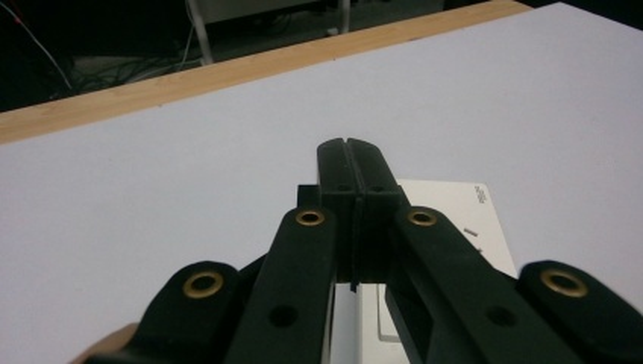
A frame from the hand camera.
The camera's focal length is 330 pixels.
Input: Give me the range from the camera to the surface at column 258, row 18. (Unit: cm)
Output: Seen from the camera, the surface at column 258, row 18 lies at a depth of 208.1 centimetres.
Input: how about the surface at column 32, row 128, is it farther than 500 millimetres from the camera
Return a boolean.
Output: False
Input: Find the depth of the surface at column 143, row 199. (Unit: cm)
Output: In camera coordinates, the surface at column 143, row 199 has a depth of 25.7 centimetres.
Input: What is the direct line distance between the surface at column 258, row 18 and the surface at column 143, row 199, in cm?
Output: The segment joining the surface at column 258, row 18 and the surface at column 143, row 199 has a length of 212.1 centimetres.
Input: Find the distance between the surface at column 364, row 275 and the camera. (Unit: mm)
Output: The distance from the camera to the surface at column 364, row 275 is 91 millimetres.
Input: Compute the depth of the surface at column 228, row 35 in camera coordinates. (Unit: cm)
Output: The range from the camera to the surface at column 228, row 35 is 201.3 centimetres.
